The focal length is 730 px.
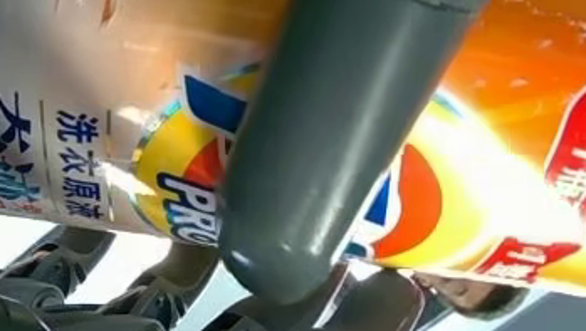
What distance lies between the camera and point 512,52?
107 millimetres

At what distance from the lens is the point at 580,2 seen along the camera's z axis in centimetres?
10.7

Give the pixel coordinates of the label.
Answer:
(78, 145)

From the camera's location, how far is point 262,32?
10.7cm

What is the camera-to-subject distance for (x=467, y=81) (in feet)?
0.36
